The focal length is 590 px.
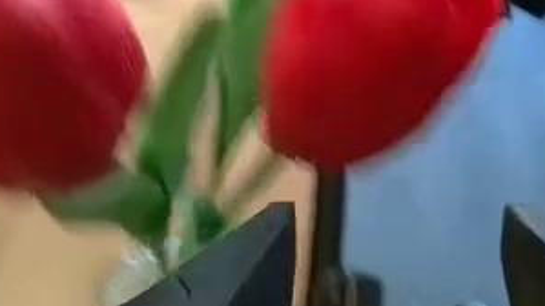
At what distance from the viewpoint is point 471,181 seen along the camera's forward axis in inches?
65.18

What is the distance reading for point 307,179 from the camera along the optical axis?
1.535ft

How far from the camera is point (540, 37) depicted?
212.7 centimetres

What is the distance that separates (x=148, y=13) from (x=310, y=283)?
0.799 ft

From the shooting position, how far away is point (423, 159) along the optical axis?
1.63 meters

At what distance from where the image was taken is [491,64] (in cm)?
193.6

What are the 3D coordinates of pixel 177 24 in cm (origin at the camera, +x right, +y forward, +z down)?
(-7.5, 47.9, -10.3)

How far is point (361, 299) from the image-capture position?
38.4 centimetres

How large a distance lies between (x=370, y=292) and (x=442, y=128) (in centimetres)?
140.0

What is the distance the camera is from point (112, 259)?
1.282 ft

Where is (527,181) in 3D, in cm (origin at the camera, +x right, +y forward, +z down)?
(78.2, 174.4, 8.7)

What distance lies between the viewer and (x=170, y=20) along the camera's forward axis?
478mm

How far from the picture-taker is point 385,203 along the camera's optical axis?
1516mm

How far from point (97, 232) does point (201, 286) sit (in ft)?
1.11

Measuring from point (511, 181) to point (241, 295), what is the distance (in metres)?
1.80

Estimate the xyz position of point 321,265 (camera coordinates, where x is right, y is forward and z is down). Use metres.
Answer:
(0.037, 0.435, 0.082)
